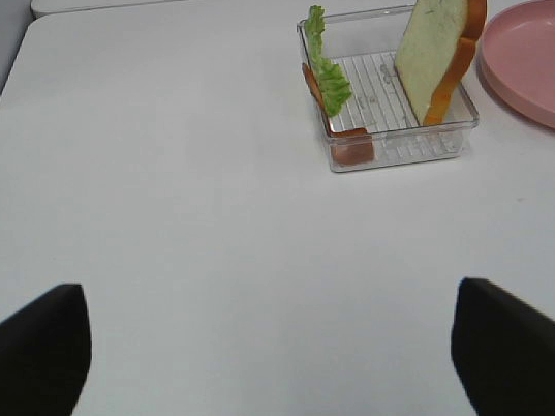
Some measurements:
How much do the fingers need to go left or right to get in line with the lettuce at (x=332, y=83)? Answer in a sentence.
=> Laterally, the lettuce at (x=332, y=83) lies away from the gripper tips by 6.7 centimeters right.
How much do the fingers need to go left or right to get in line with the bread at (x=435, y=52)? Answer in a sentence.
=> Laterally, the bread at (x=435, y=52) lies away from the gripper tips by 15.6 centimeters right.
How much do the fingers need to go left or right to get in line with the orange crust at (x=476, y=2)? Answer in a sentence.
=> Laterally, the orange crust at (x=476, y=2) lies away from the gripper tips by 17.1 centimeters right.
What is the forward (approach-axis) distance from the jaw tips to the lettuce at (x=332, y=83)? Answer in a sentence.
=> The forward distance from the fingertips along the tool axis to the lettuce at (x=332, y=83) is 40.2 centimeters.
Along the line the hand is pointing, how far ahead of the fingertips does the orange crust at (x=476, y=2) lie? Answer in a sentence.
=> Along the tool axis, the orange crust at (x=476, y=2) sits beyond the tool tip by 33.4 centimeters.
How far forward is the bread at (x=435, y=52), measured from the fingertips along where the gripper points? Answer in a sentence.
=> The fingertips would draw level with the bread at (x=435, y=52) after a forward move of 37.5 centimeters.
